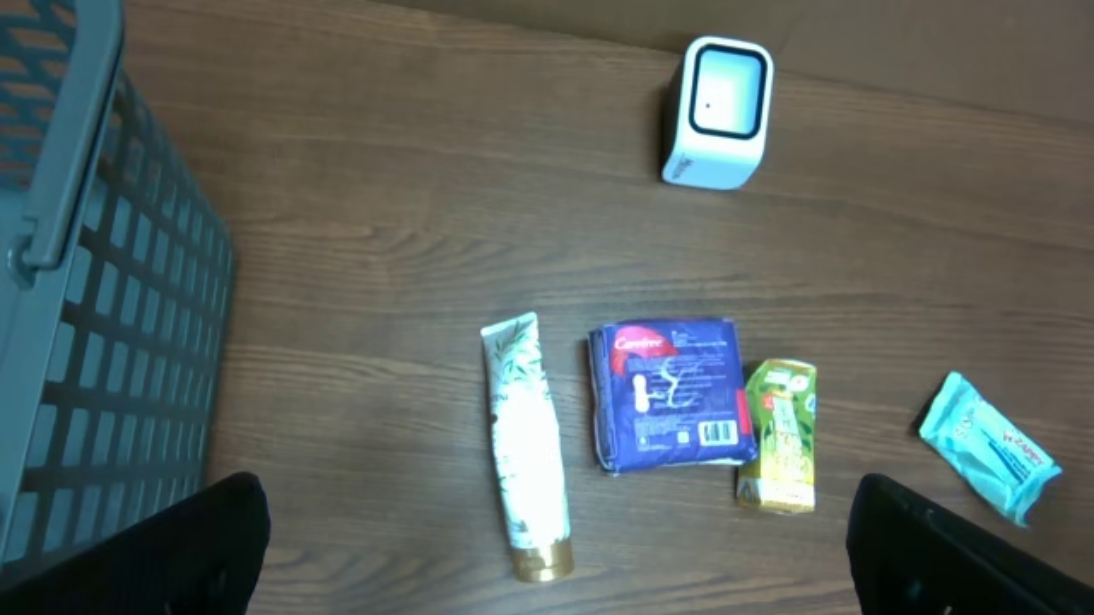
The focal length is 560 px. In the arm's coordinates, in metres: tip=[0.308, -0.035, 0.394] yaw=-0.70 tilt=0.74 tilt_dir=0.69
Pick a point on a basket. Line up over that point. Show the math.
Basket: at (115, 241)
Going straight down, the gripper lands at: (468, 469)
Gap right in the picture ≈ -0.192 m
Gap up in the picture ≈ 0.113 m
Picture right, in the arm's axes = (cos(yaw), sin(yaw)) = (cos(-0.70), sin(-0.70)) = (0.765, -0.644)
Picture up, in the arm's axes = (-sin(yaw), cos(yaw)) = (0.644, 0.765)
Move = gap right * picture right + gap up * picture up = -0.192 * (0.765, -0.644) + 0.113 * (0.644, 0.765) = (-0.074, 0.210) m
Target = tip + move = (0.308, -0.035) + (-0.074, 0.210) = (0.234, 0.175) m
Distance to move = sqrt((-0.074)^2 + 0.210^2) = 0.223 m
Lined up before moving (within 0.02 m)? 0.223 >= 0.02, so no
